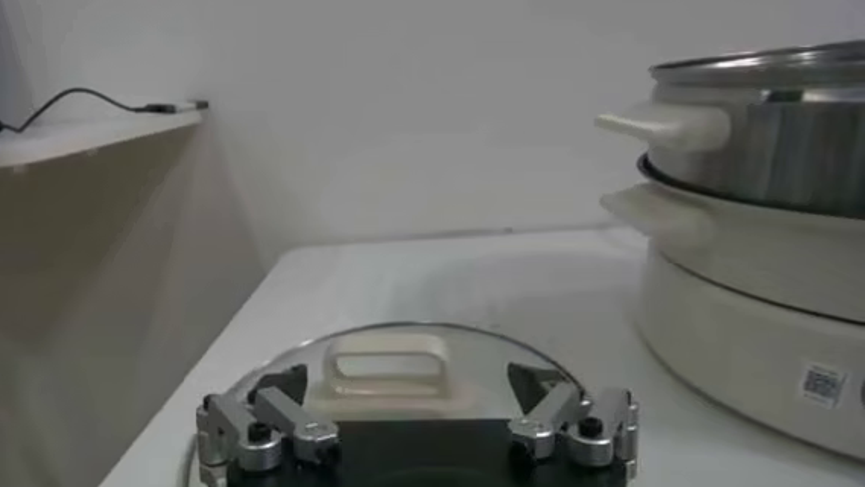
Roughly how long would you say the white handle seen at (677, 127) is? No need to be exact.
around 0.08 meters

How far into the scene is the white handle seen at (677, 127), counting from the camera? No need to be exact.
It's roughly 0.29 meters from the lens.

